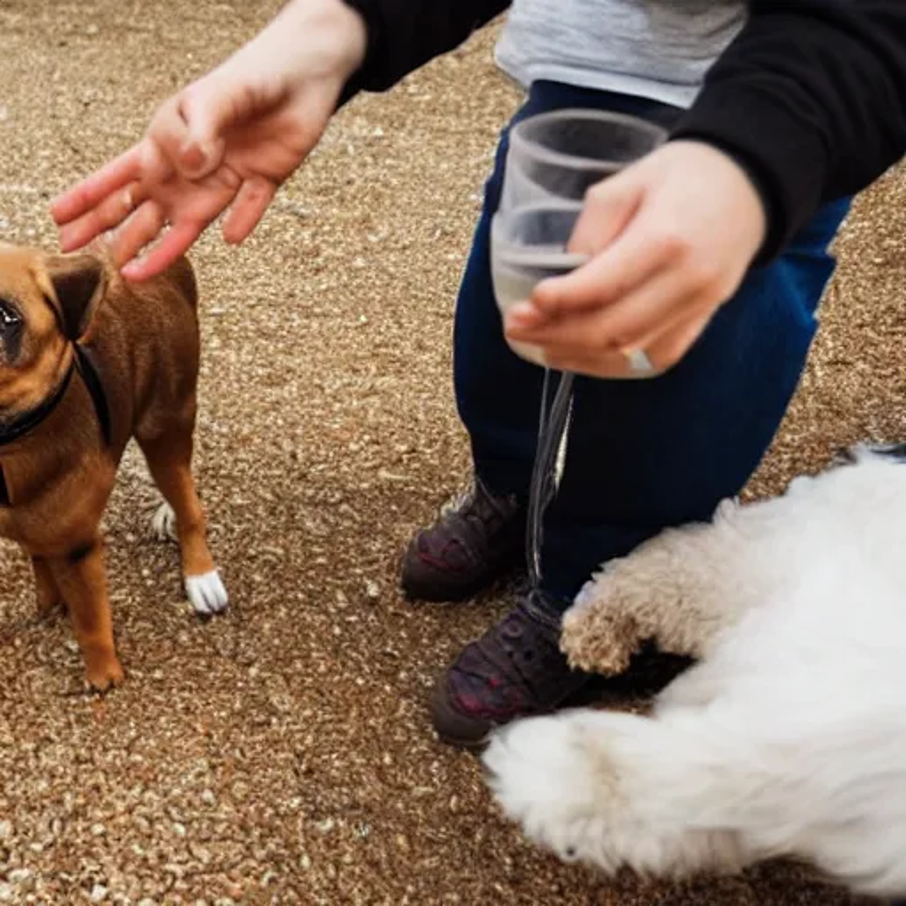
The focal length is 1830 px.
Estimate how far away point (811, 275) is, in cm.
121.8
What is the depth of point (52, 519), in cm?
119.3
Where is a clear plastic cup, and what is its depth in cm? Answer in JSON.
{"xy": [572, 153], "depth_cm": 97.4}
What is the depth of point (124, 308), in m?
1.250
